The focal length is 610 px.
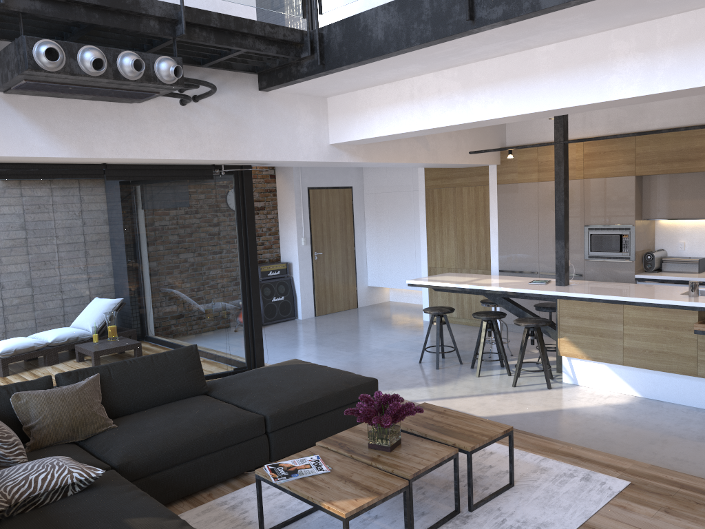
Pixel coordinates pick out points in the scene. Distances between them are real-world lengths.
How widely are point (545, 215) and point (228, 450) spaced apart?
5.46 m

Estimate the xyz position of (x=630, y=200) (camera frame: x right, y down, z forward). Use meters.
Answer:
(3.16, -0.84, 6.93)

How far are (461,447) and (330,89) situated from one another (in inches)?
141

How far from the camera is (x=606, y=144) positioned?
7.06 meters

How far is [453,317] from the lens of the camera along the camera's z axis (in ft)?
29.6

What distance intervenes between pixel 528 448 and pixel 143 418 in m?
2.45

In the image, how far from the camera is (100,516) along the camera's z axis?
2.56m

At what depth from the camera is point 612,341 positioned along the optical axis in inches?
216

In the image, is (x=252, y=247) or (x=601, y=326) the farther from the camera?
(x=252, y=247)

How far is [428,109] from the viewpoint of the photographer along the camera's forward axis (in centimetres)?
509

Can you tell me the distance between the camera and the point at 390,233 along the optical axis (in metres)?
10.4

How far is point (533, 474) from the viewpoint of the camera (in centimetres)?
358

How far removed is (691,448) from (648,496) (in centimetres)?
133

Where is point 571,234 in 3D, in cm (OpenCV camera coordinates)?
(268, -48, 750)

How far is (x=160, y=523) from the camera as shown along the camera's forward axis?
2492mm

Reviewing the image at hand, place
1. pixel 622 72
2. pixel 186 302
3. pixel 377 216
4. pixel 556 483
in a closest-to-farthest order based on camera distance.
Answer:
1. pixel 556 483
2. pixel 622 72
3. pixel 186 302
4. pixel 377 216

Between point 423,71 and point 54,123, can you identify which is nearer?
point 54,123

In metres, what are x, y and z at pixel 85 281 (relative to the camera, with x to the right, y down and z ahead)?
(-2.37, 0.07, 5.42)

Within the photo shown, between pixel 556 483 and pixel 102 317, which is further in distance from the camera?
pixel 102 317

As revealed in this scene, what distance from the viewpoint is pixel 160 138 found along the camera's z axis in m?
4.79

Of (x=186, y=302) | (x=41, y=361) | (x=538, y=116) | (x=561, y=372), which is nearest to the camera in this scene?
(x=538, y=116)

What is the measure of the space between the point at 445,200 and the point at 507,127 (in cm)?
133

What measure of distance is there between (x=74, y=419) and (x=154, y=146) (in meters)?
2.23
